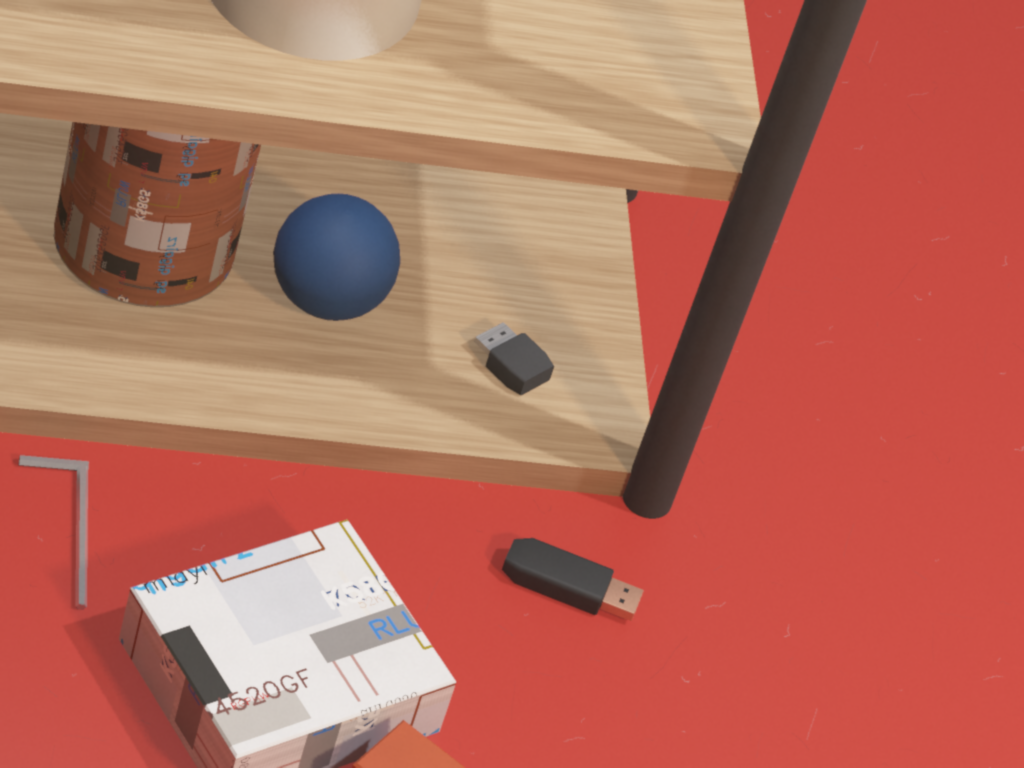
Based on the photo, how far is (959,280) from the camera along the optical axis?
1.415m

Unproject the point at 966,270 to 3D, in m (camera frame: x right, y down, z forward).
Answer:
(0.178, -0.045, 1.420)

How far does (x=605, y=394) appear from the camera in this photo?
131.2cm

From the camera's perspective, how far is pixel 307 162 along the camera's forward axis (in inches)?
53.54

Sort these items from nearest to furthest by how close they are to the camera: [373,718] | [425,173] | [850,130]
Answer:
[373,718]
[425,173]
[850,130]

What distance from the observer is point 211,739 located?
116.0cm

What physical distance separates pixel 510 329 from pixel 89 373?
15.6 centimetres

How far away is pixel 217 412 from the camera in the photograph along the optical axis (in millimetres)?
1265

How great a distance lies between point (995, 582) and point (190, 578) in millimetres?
305

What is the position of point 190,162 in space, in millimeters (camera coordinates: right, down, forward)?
(-110, -76, 1235)

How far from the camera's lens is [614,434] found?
1300 mm

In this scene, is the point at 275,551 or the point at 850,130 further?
the point at 850,130

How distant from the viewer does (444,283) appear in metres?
1.332

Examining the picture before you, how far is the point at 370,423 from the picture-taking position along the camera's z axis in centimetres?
127.7

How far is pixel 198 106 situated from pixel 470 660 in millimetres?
218

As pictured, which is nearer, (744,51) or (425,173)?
(744,51)

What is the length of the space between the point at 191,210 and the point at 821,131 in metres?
0.314
